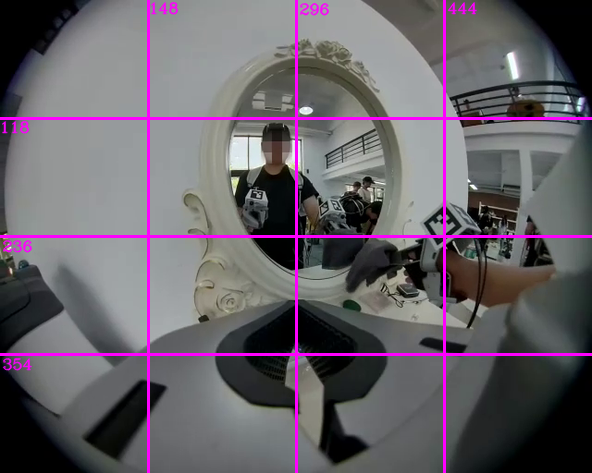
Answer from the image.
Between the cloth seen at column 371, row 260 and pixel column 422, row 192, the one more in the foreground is the cloth seen at column 371, row 260.
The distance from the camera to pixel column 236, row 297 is 10.3 inches.
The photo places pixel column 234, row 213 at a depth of 9.2 inches.
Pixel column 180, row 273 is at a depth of 9.2 inches.
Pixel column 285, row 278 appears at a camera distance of 11.5 inches.
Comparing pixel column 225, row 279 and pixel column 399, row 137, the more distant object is pixel column 399, row 137.
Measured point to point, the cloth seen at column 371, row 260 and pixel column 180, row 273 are 16.2 inches apart.
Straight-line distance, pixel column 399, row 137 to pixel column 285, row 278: 20.1 inches.
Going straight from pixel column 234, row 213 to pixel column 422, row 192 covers 23.7 inches.
